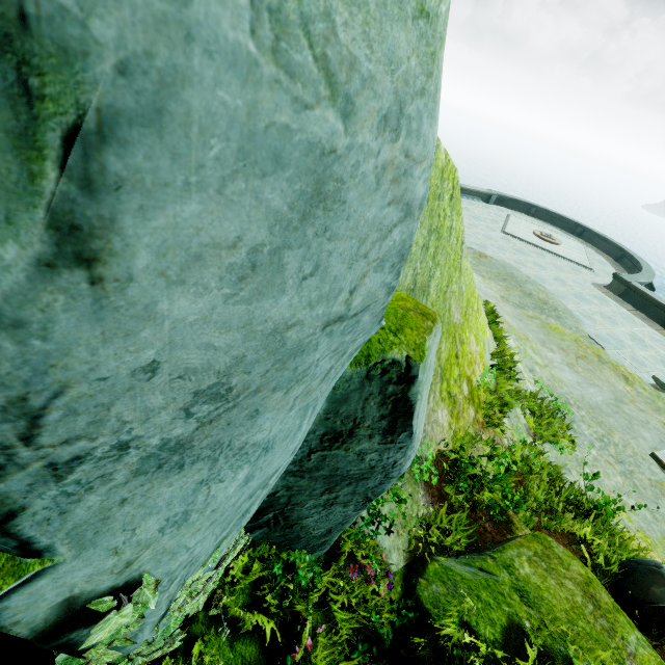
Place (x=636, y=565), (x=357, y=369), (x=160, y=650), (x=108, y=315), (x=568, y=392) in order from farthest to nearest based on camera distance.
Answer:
(x=568, y=392) > (x=636, y=565) > (x=160, y=650) > (x=357, y=369) > (x=108, y=315)

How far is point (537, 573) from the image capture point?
3947 mm

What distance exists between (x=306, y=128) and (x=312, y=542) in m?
3.86

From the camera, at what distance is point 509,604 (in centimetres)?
360

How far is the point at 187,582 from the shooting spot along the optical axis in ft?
6.68

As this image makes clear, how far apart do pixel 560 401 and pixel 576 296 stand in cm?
1039

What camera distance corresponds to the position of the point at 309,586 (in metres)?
3.47

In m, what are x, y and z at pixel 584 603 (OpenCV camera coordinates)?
(2.78, 2.98, 3.67)

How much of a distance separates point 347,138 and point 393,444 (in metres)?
2.36

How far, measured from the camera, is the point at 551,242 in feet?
71.6

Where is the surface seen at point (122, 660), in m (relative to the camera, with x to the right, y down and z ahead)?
(-1.31, 2.04, 2.07)

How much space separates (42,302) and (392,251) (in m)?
1.08

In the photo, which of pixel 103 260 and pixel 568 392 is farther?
pixel 568 392

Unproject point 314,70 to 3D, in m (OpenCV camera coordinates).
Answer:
(-0.04, -0.57, 0.72)

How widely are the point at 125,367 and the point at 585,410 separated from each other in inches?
409

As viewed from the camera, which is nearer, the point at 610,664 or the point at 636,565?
the point at 610,664

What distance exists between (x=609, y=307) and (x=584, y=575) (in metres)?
16.6

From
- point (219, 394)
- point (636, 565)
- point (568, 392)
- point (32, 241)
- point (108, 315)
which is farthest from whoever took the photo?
point (568, 392)

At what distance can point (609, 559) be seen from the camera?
4.35 metres

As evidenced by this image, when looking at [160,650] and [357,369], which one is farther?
[160,650]

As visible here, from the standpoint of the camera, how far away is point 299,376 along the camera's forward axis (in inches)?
58.4

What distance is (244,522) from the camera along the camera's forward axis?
92.1 inches

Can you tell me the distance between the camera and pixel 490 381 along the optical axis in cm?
601
